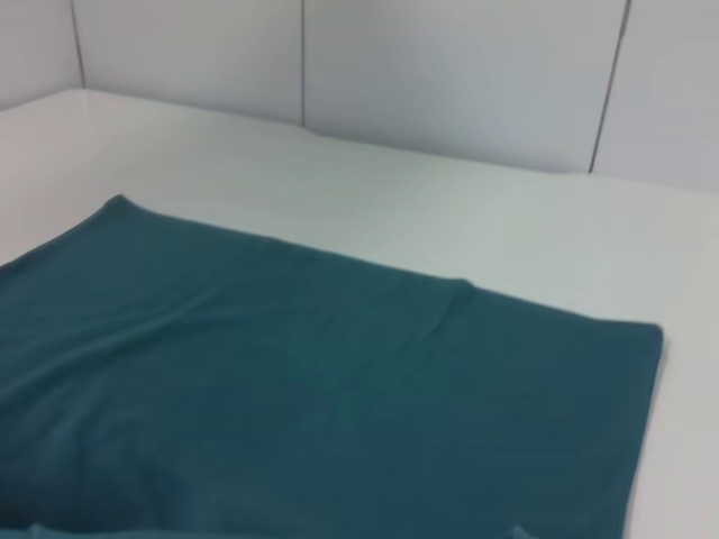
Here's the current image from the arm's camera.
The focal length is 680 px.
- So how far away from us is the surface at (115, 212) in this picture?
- roughly 698 mm
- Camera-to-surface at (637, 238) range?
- roughly 683 mm
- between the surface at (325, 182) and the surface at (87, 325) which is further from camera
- the surface at (325, 182)
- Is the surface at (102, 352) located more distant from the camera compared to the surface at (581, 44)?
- no
